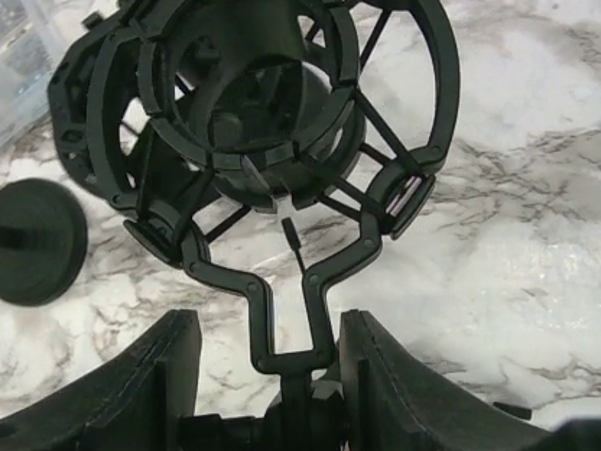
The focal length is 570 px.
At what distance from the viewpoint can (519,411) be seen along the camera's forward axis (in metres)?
0.357

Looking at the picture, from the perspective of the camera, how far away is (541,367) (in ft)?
1.177

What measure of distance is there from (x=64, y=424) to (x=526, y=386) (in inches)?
13.50

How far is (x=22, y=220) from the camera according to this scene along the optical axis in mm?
471

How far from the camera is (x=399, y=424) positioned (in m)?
0.080

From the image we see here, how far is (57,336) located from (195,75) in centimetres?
38.7

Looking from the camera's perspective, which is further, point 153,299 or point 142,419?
point 153,299

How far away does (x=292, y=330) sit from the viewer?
0.407m

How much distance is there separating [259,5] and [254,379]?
319mm

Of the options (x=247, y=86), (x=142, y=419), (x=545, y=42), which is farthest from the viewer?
(x=545, y=42)

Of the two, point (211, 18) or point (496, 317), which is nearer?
point (211, 18)

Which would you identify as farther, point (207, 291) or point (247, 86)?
point (207, 291)

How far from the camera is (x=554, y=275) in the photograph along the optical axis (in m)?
0.365

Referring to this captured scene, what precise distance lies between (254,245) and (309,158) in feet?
0.995

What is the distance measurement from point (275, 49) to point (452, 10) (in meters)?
0.319

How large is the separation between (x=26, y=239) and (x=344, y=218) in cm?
26.6

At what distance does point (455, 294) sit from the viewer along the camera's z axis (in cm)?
38.1

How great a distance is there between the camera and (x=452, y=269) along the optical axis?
1.258 feet

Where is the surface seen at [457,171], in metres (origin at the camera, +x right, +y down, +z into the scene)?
(0.108, -0.037, 0.393)

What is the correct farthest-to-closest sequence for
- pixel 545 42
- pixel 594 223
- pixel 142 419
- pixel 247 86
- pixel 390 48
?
1. pixel 390 48
2. pixel 545 42
3. pixel 594 223
4. pixel 247 86
5. pixel 142 419

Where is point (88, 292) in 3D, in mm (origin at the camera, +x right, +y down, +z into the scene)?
(-174, 55, 461)

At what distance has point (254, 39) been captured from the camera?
0.452ft

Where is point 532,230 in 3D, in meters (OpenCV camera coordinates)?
(0.152, 0.003, 0.373)
